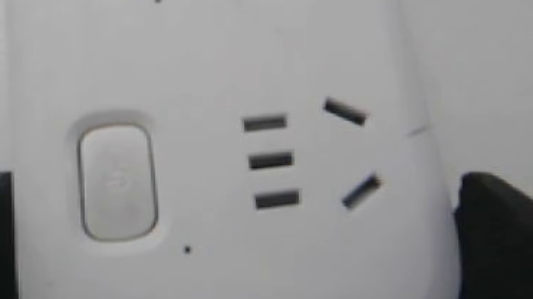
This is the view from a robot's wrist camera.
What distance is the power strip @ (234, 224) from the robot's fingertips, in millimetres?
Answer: Approx. 14 millimetres
